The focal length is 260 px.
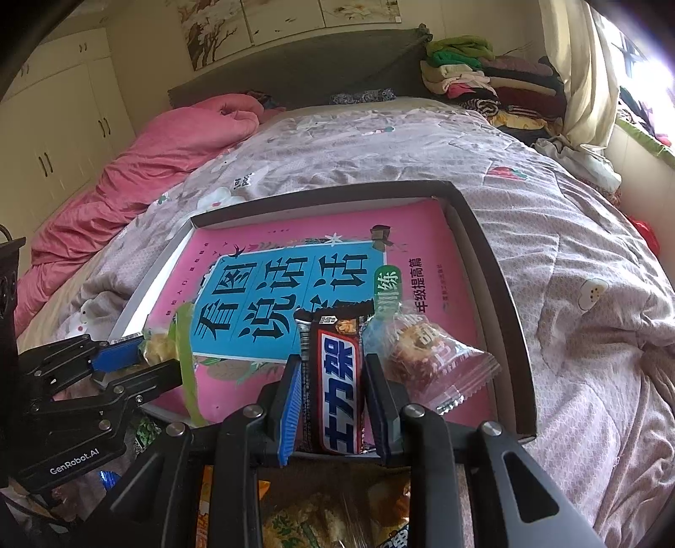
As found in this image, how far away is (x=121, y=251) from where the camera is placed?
0.329 m

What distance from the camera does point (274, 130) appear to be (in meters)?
0.751

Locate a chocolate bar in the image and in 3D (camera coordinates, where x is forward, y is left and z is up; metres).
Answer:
(337,379), at (0.106, -0.001, -0.036)

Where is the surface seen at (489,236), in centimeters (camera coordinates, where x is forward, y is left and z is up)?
(20.1, -14.1, 5.3)

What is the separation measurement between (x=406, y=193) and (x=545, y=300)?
160 mm

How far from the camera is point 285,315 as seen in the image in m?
0.182

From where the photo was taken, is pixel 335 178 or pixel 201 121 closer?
pixel 335 178

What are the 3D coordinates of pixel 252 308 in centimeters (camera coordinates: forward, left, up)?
(19.4, 6.4, -1.1)

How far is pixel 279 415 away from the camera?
0.077m

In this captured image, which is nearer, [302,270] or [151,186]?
[302,270]

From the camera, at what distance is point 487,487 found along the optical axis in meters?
0.045

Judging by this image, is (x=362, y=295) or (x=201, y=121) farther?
(x=201, y=121)

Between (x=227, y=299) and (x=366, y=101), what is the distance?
1650 mm

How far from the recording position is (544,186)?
0.255 metres

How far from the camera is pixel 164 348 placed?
5.33 inches

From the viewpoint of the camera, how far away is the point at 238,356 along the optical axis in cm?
16.6

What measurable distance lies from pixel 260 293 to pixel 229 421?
14.1 centimetres

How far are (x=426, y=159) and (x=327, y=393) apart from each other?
0.401 meters

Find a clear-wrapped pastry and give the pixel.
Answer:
(426, 350)
